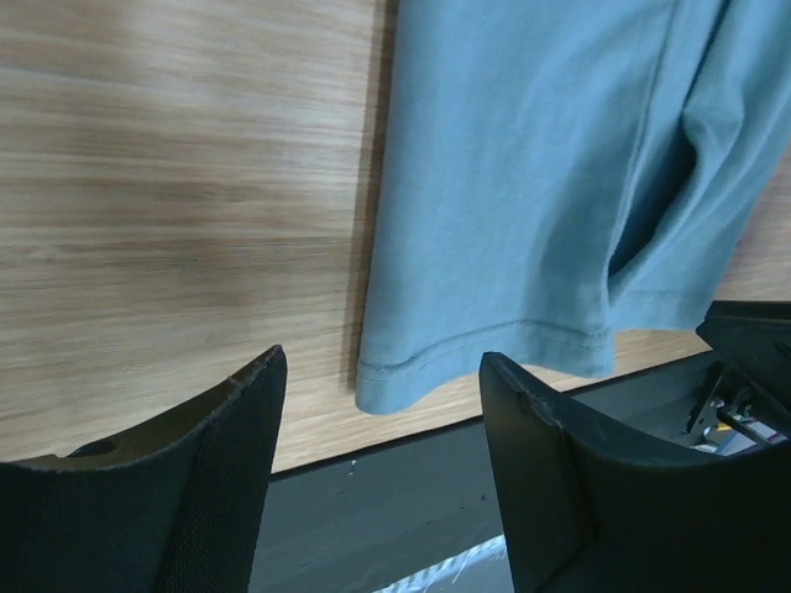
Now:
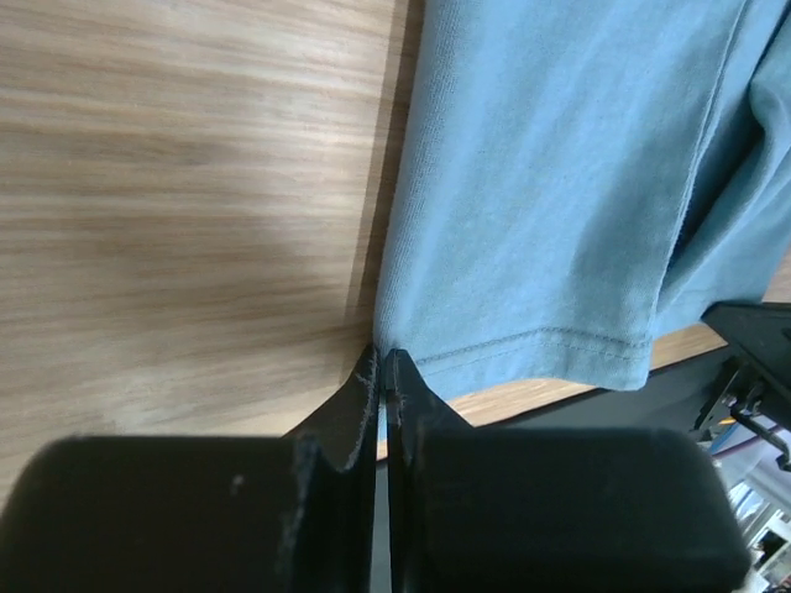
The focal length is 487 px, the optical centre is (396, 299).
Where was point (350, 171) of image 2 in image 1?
[345, 202]
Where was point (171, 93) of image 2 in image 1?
[220, 154]
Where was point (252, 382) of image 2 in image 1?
hidden
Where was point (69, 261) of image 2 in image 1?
[149, 271]
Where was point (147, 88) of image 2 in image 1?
[205, 151]
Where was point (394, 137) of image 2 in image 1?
[379, 176]
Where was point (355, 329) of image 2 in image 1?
[354, 326]
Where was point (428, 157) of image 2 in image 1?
[404, 190]
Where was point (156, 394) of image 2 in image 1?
[203, 375]
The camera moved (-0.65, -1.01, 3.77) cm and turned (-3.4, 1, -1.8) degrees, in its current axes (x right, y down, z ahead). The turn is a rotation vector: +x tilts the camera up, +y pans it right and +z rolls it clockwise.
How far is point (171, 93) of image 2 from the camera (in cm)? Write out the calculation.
Match in image 1: (220, 154)
Lens distortion: small
With the camera's turn undone = (220, 154) rotated by (3.4, -1, 1.8) degrees = (212, 115)
Disparity in x = 212 - 171 = 41 px
Pixels from centre = 212 - 396 = -184 px
Depth = (focal length * move right - pixels from centre * move ahead) / disparity = (487 * (-0.65) - (-184) * 3.77) / 41 = (-316.55 - (-693.68)) / 41 = 377.13 / 41 = 9.2 cm
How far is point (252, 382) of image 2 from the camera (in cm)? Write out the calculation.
Match in image 1: hidden, so can't triangulate
Depth: about 13.3 cm
